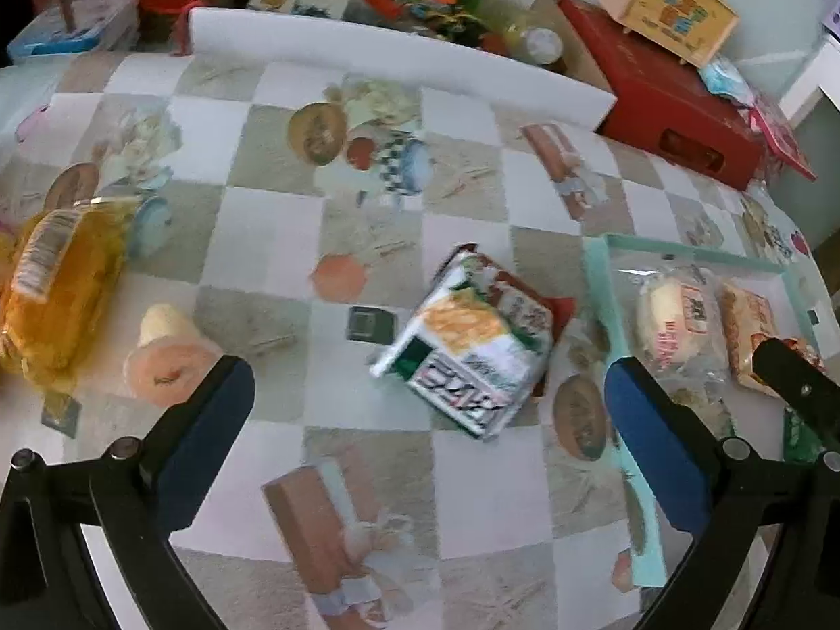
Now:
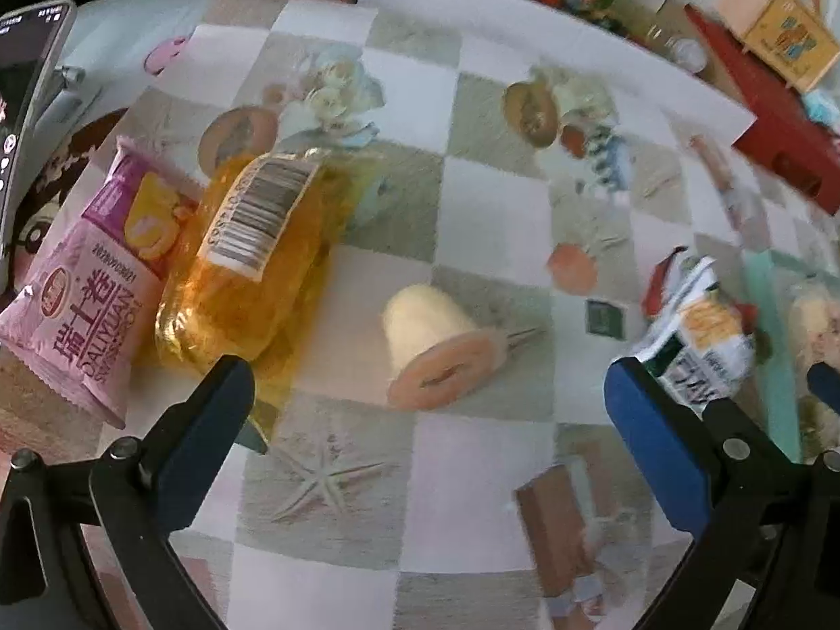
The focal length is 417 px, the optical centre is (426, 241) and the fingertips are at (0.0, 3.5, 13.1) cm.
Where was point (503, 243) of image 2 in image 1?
[268, 260]
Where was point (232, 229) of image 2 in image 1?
[28, 267]
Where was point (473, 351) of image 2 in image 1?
[184, 355]
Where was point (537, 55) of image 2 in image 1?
[343, 73]
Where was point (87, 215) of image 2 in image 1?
out of view
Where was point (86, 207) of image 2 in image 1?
out of view
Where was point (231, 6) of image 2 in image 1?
[78, 74]
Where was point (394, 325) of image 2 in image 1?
[141, 336]
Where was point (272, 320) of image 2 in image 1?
[65, 333]
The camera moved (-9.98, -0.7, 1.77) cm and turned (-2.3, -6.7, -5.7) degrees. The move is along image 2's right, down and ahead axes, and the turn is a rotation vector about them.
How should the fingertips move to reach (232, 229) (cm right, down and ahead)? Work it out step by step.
In image 1: (28, 267)
Lens distortion: too large to triangulate
Depth by eye ≈ 12.3 cm
Right of the camera ≈ -6.2 cm
Down from the camera ≈ -0.4 cm
Offset = (right, down, depth) - fingertips = (-6.2, -0.4, 12.3) - (0.0, 3.5, 13.1) = (-6.2, -3.9, -0.8) cm
Is that point where the fingertips would close? no
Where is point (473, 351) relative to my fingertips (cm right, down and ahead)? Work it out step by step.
In image 1: (184, 355)
Lens distortion: too large to triangulate
Depth by eye ≈ 14.0 cm
Right of the camera = (x - centre x) · depth / focal length = (473 - 426) · 14.0 / 417 = 1.6 cm
Down from the camera = (y - centre y) · depth / focal length = (351 - 241) · 14.0 / 417 = 3.7 cm
Offset = (right, down, depth) - fingertips = (1.6, 3.7, 14.0) - (0.0, 3.5, 13.1) = (1.6, 0.2, 0.9) cm
Is that point where the fingertips would close? maybe
